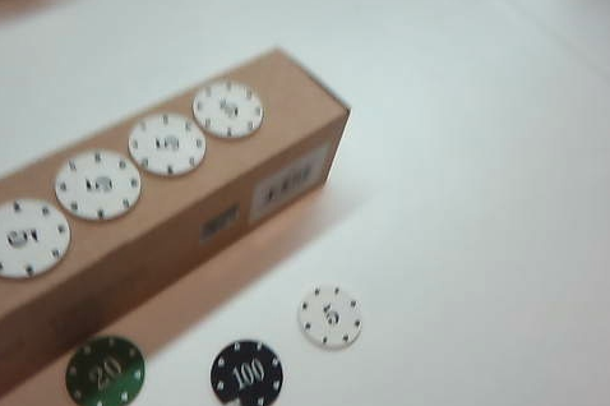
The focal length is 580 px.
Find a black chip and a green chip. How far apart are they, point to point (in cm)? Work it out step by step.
Black chip: pixel (248, 372), depth ≈ 30.9 cm
Green chip: pixel (106, 369), depth ≈ 29.7 cm
Difference across the image ≈ 7.1 cm
Depth difference = 30.9 − 29.7 = 1.2 cm
Distance = √(difference across the image² + depth difference²) = √(7.1² + 1.2²) = 7.2 cm
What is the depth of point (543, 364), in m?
0.347
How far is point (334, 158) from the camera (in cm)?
40.5
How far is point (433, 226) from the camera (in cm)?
38.9
